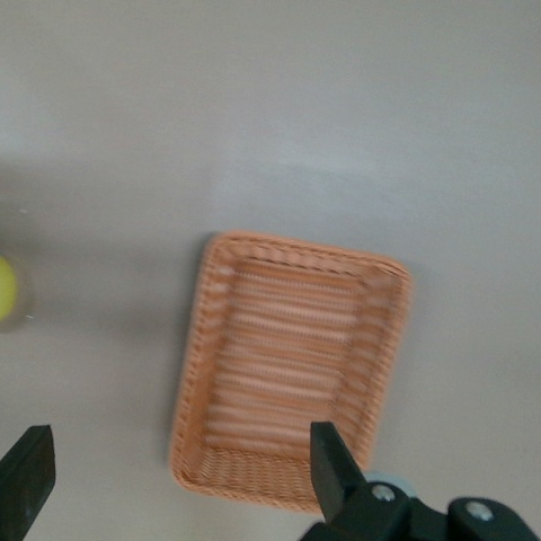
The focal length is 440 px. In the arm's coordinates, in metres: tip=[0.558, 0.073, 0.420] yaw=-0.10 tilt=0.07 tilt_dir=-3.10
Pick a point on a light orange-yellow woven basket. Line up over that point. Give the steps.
Light orange-yellow woven basket: at (296, 324)
Spot straight below the gripper: (221, 281)
Offset right in the image ≈ 0.098 m
Offset up in the image ≈ -0.063 m
Image right, in the arm's axes = (cos(yaw), sin(yaw)) = (cos(-0.10), sin(-0.10)) = (0.995, -0.100)
Image up, in the arm's axes = (-sin(yaw), cos(yaw)) = (0.100, 0.995)
Move = offset right * image right + offset up * image up = 0.098 * (0.995, -0.100) + (-0.063) * (0.100, 0.995) = (0.091, -0.072) m
Goal = tip + move = (0.558, 0.073) + (0.091, -0.072) = (0.649, 0.001) m
Length of the move = sqrt(0.091^2 + (-0.072)^2) = 0.116 m
Lined up already (within 0.02 m)? 0.116 >= 0.02, so no
